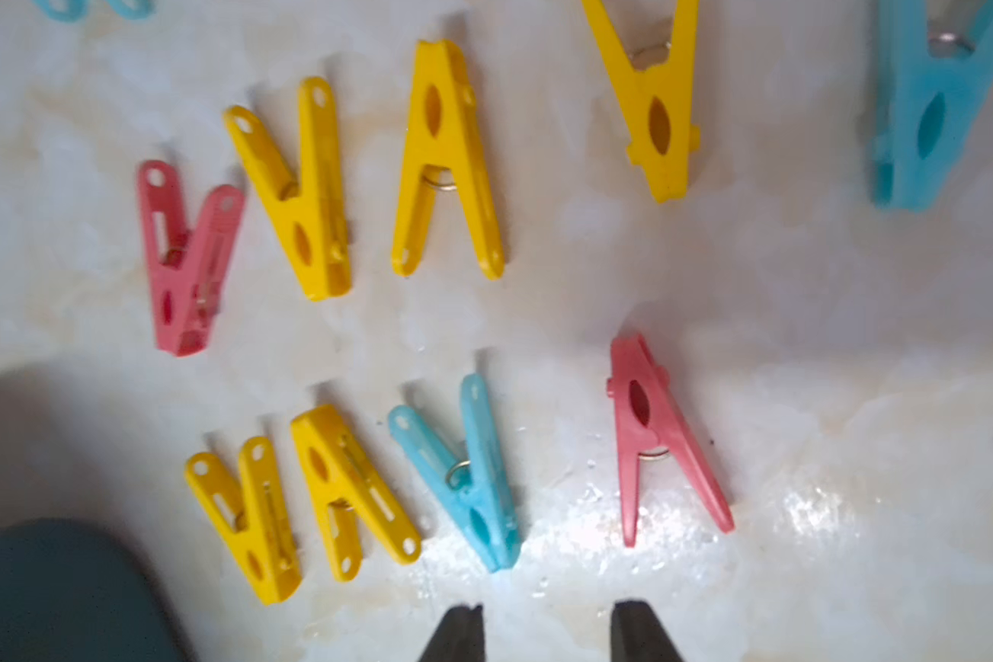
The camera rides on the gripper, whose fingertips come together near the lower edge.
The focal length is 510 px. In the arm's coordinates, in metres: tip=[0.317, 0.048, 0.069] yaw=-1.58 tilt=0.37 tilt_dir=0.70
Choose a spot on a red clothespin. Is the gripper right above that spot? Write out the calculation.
Red clothespin: at (655, 432)
Going straight down, the gripper lands at: (591, 495)
Offset right in the picture ~ 0.018 m
Offset up in the picture ~ 0.024 m
Picture right, in the arm's axes = (cos(yaw), sin(yaw)) = (cos(-1.58), sin(-1.58)) = (-0.009, -1.000)
Picture up, in the arm's axes = (-sin(yaw), cos(yaw)) = (1.000, -0.009)
Move = offset right * picture right + offset up * picture up = 0.018 * (-0.009, -1.000) + 0.024 * (1.000, -0.009) = (0.024, -0.018) m
Target = tip + move = (0.317, 0.048) + (0.024, -0.018) = (0.341, 0.030) m
Distance to move = sqrt(0.024**2 + (-0.018)**2) = 0.030 m
Lined up (within 0.02 m)? 0.030 >= 0.02, so no
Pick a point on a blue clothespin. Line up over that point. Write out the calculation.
Blue clothespin: at (930, 89)
Going straight down, the gripper lands at: (591, 495)
Offset right in the picture ~ 0.069 m
Offset up in the picture ~ 0.099 m
Picture right, in the arm's axes = (cos(yaw), sin(yaw)) = (cos(-1.58), sin(-1.58)) = (-0.009, -1.000)
Picture up, in the arm's axes = (-sin(yaw), cos(yaw)) = (1.000, -0.009)
Move = offset right * picture right + offset up * picture up = 0.069 * (-0.009, -1.000) + 0.099 * (1.000, -0.009) = (0.098, -0.070) m
Target = tip + move = (0.317, 0.048) + (0.098, -0.070) = (0.415, -0.022) m
Distance to move = sqrt(0.098**2 + (-0.070)**2) = 0.120 m
Lined up before moving (within 0.02 m)? 0.120 >= 0.02, so no
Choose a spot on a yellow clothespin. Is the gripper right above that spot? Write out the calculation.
Yellow clothespin: at (655, 92)
Going straight down, the gripper lands at: (591, 495)
Offset right in the picture ~ 0.015 m
Offset up in the picture ~ 0.100 m
Picture right, in the arm's axes = (cos(yaw), sin(yaw)) = (cos(-1.58), sin(-1.58)) = (-0.009, -1.000)
Picture up, in the arm's axes = (-sin(yaw), cos(yaw)) = (1.000, -0.009)
Move = offset right * picture right + offset up * picture up = 0.015 * (-0.009, -1.000) + 0.100 * (1.000, -0.009) = (0.100, -0.016) m
Target = tip + move = (0.317, 0.048) + (0.100, -0.016) = (0.417, 0.032) m
Distance to move = sqrt(0.100**2 + (-0.016)**2) = 0.101 m
Lined up (within 0.02 m)? 0.101 >= 0.02, so no
